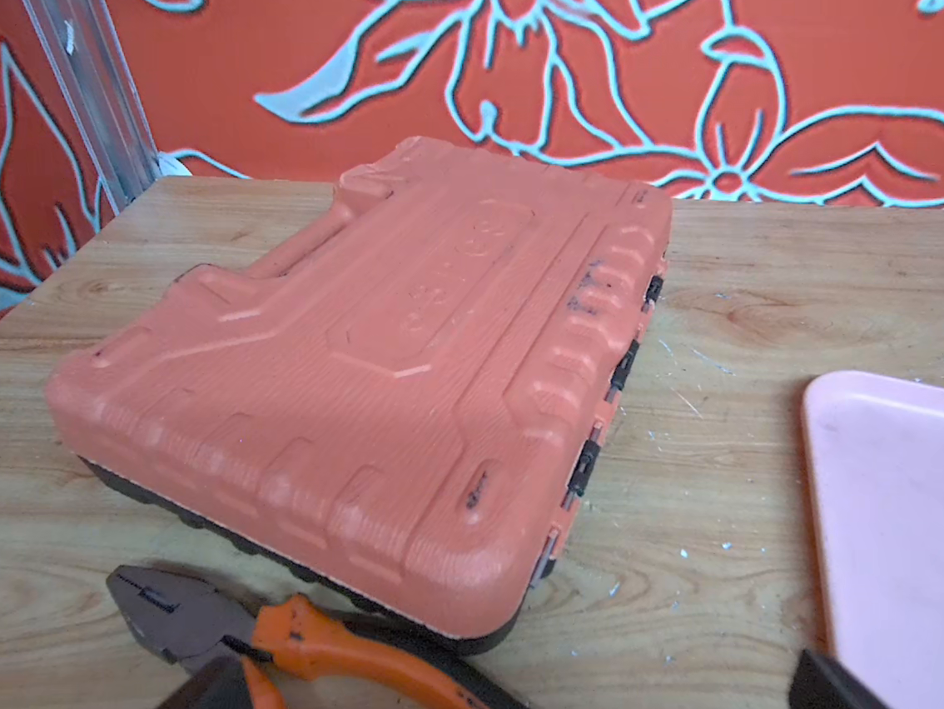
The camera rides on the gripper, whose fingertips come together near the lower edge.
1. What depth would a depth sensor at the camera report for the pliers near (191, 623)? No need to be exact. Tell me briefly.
I'd say 182 millimetres.
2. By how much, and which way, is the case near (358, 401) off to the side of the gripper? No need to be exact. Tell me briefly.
Should be 56 millimetres left.
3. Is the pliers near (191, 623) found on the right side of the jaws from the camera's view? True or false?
false
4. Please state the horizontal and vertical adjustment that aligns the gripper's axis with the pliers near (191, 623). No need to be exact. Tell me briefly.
Move 105 millimetres left and 64 millimetres down.
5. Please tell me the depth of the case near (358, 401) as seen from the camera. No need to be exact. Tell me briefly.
202 millimetres or so.
